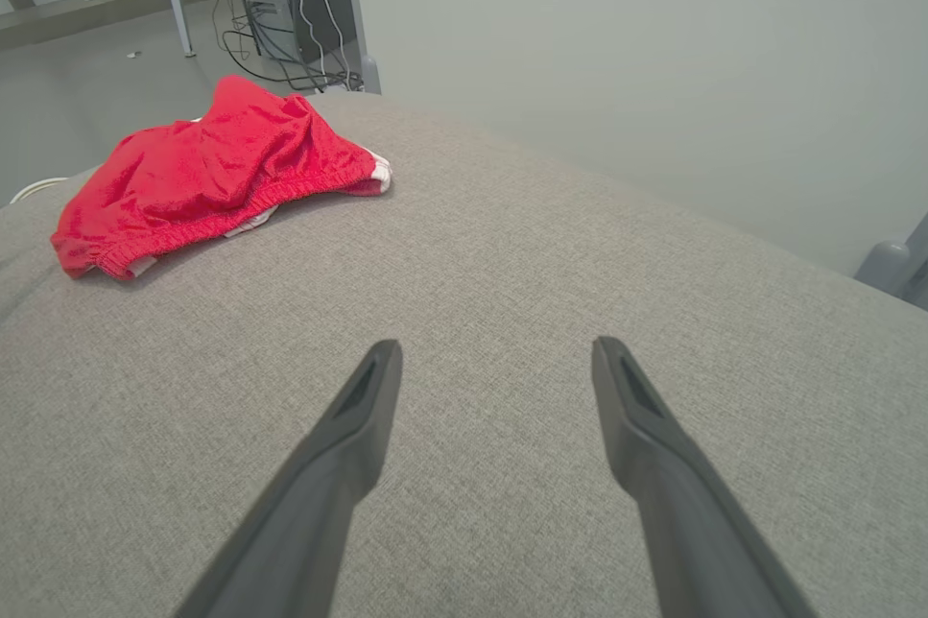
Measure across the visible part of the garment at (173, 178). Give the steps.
Actual size ≈ 19.3 cm
Edge pixels: (60, 217), (330, 126)
Size in the image = √((330 − 60)² + (217 − 126)²) = 285 px
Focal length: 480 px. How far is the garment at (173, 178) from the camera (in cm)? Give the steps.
Distance = focal length × actual size ÷ size in the image = 480 × 19.3 ÷ 285 = 32.5 cm
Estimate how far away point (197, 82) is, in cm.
167.2
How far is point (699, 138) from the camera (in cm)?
64.7
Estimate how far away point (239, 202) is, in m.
0.320
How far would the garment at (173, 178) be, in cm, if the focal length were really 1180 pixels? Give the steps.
Distance = focal length × actual size ÷ size in the image = 1180 × 19.3 ÷ 285 = 79.9 cm
